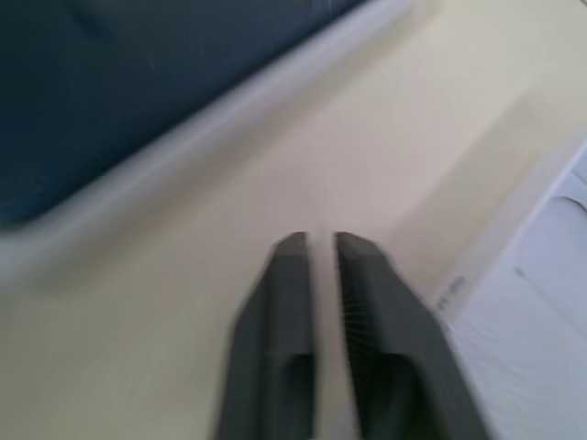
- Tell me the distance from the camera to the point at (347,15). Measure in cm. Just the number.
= 13.4
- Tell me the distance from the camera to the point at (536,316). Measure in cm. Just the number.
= 10.7
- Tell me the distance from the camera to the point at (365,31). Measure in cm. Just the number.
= 13.6
